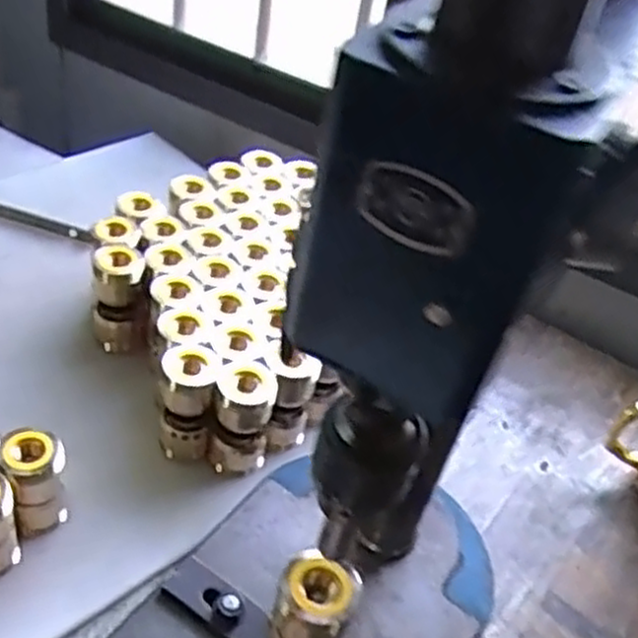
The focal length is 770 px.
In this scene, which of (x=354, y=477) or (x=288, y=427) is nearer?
(x=354, y=477)

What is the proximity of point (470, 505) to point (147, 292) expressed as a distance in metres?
0.308

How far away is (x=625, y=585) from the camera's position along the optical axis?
1.923 ft

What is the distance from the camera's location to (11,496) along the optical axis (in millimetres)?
471

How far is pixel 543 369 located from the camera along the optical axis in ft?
2.481

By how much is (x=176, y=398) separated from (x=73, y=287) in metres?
0.214

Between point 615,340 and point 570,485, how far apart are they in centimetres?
19.8

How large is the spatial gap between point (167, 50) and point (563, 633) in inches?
29.24

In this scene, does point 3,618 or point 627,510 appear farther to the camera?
point 627,510

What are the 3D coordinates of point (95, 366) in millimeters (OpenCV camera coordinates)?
(-194, 41, 658)

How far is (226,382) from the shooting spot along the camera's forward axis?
21.65 inches

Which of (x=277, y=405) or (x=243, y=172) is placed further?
(x=243, y=172)

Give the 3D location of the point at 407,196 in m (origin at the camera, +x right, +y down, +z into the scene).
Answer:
(0.023, -0.032, 0.204)

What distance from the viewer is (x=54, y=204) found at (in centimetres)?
85.2

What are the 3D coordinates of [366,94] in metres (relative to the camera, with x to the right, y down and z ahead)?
(0.012, -0.057, 0.199)

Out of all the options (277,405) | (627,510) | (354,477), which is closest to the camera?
(354,477)

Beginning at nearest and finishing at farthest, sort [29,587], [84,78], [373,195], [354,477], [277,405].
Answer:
[373,195], [354,477], [29,587], [277,405], [84,78]

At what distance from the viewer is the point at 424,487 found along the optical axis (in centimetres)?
48.3

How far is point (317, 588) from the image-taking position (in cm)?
39.7

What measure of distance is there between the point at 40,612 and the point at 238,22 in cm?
82.6

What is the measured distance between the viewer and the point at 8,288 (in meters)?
0.702

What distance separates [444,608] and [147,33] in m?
0.725

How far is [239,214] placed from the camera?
70.8cm
